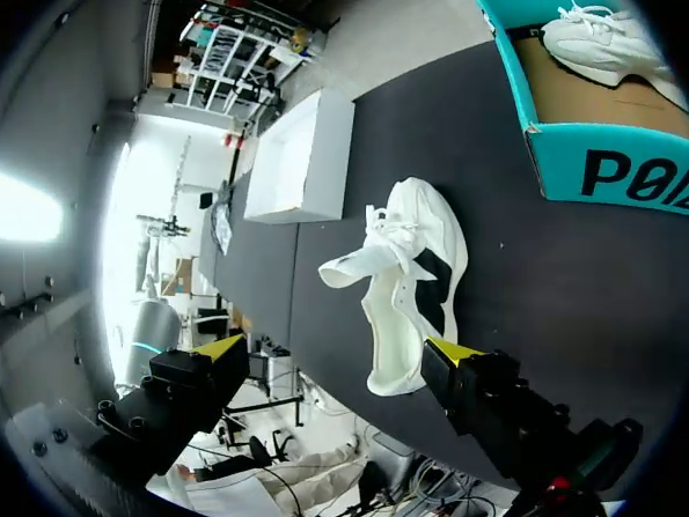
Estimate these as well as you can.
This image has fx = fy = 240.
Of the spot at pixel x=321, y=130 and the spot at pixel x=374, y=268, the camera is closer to the spot at pixel x=374, y=268.
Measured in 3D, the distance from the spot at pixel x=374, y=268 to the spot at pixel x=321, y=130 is 0.3 metres.
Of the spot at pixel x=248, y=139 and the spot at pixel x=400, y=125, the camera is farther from the spot at pixel x=248, y=139.
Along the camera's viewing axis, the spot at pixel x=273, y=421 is 2.4 metres out.
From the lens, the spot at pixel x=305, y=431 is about 1.9 metres away.
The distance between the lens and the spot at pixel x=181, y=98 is 3.2 metres.
